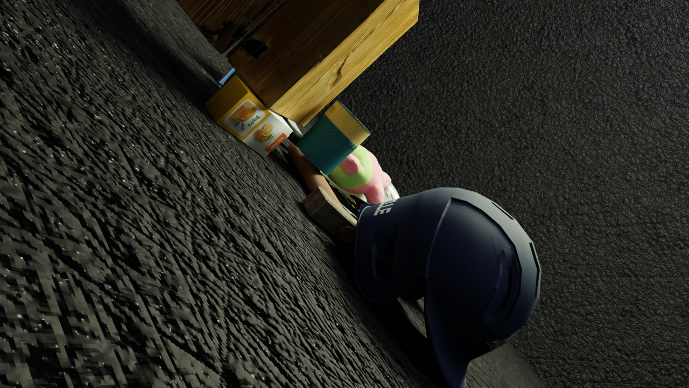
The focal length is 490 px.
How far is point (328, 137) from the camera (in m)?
0.827
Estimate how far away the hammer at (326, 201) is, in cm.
84.6
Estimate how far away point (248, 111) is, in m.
0.673
